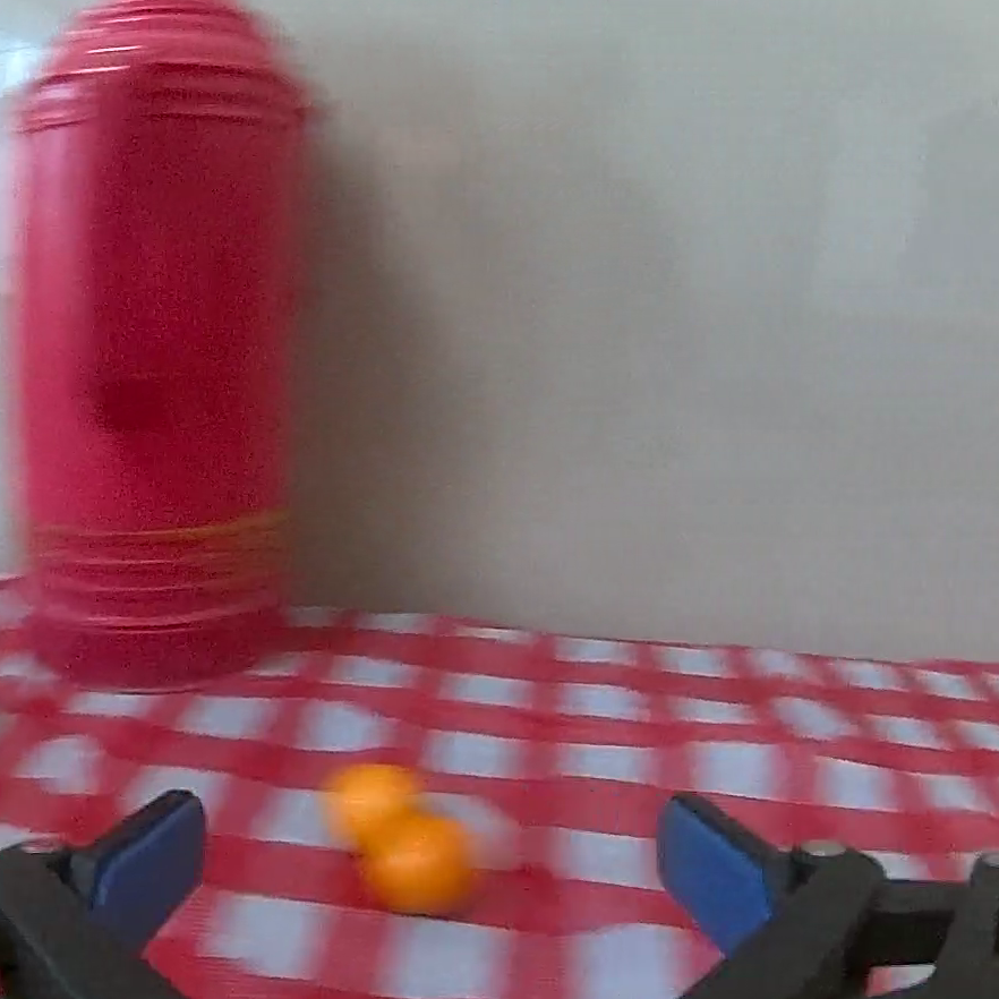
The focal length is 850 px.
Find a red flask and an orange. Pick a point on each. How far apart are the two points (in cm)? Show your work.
Red flask: at (163, 119), depth ~ 28.2 cm
Orange: at (421, 865), depth ~ 24.4 cm
Offset in the image plane ~ 28.9 cm
Depth offset = 28.2 - 24.4 = 3.8 cm
Distance = sqrt(offset in the image plane**2 + depth offset**2) = sqrt(28.9**2 + 3.8**2) = 29.1 cm
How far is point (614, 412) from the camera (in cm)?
45.0
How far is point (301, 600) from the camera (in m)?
0.507
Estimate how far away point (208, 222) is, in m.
0.313
